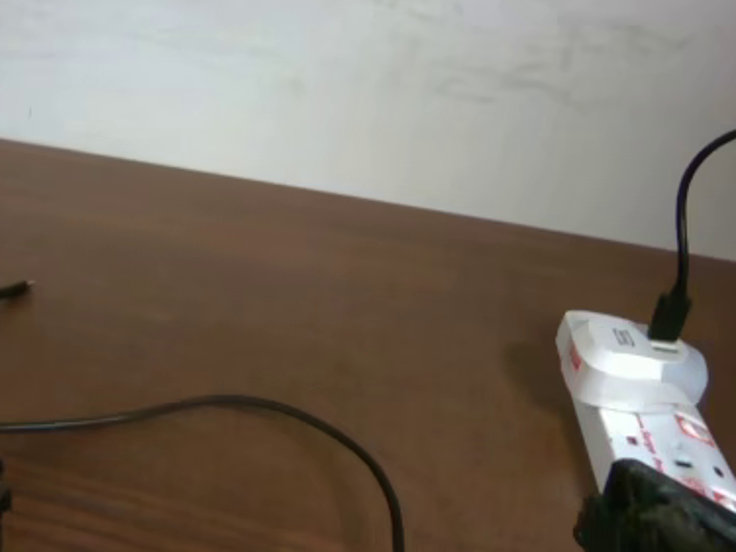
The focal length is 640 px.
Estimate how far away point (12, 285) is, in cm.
42.1
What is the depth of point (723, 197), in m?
0.577
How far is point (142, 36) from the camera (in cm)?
58.6
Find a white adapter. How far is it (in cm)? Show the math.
Pixel: (634, 380)
Endpoints: (585, 442), (695, 405)
Size in pixels = sqrt((695 - 585)**2 + (442 - 405)**2) = 116 px
True size ~ 6.4 cm
Depth = focal length * true size / size in pixels = 640 * 6.4 / 116 = 35.3 cm
